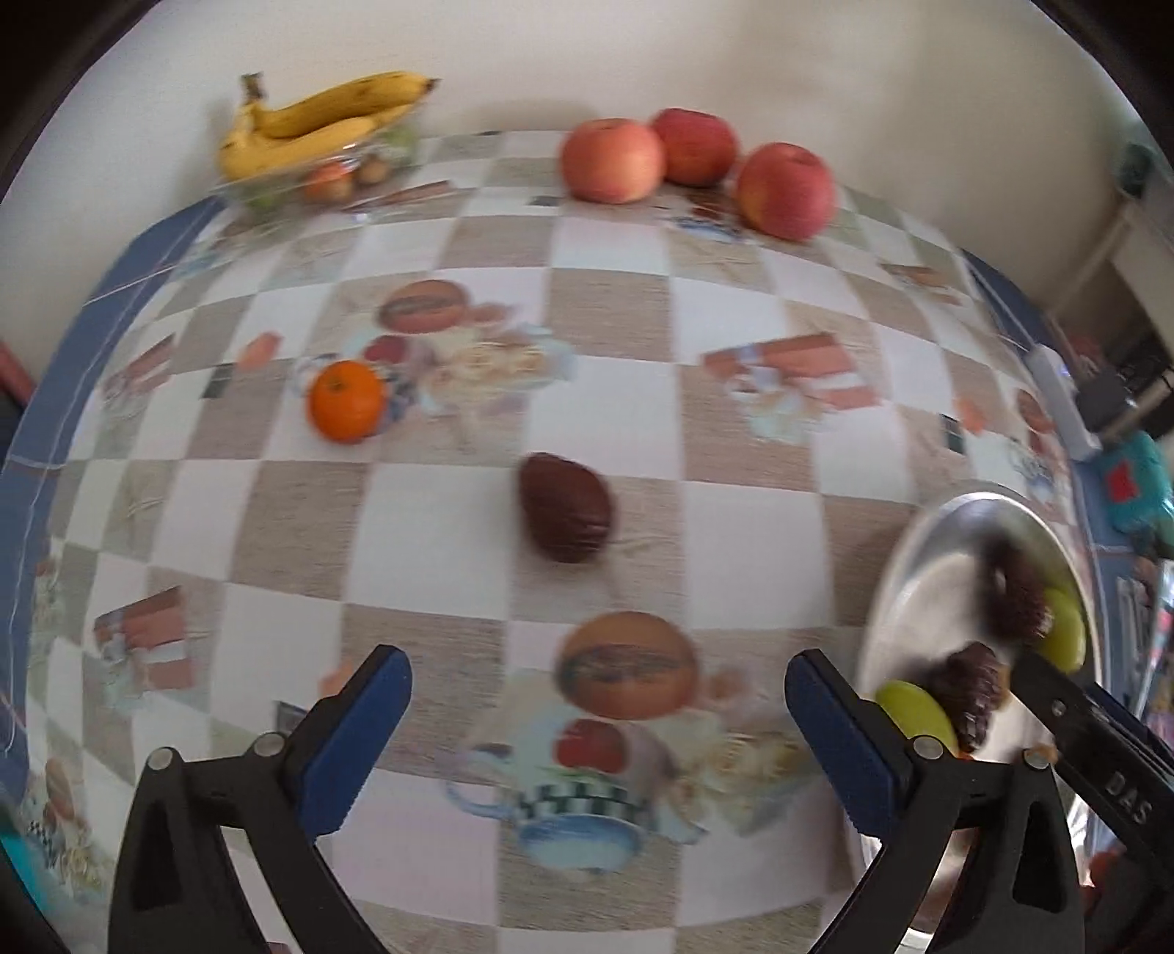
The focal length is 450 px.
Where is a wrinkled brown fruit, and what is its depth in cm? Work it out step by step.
Position in the image: (566, 507)
Endpoints: (566, 459), (566, 563)
Size in pixels = 563 - 459 = 104 px
True size: about 3.5 cm
Depth = focal length * true size / size in pixels = 450 * 3.5 / 104 = 15.1 cm
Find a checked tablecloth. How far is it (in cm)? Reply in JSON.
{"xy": [456, 514], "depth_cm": 17.3}
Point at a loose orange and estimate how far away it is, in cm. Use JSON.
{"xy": [347, 401], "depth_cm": 16.1}
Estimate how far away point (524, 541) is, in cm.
17.1
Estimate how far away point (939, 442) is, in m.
0.21
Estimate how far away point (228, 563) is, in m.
0.15
